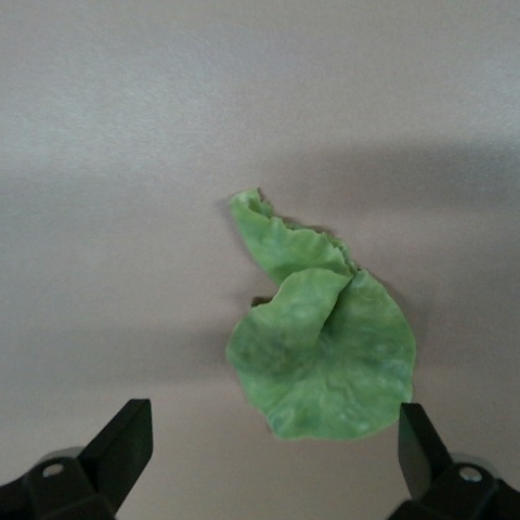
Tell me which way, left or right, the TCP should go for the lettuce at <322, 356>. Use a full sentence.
With the gripper as reference, the lettuce at <322, 356> sits to the right.
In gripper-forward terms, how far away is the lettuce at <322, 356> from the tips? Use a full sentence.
Moving straight along its axis, the tool tip reaches the level of the lettuce at <322, 356> after 0.07 m.
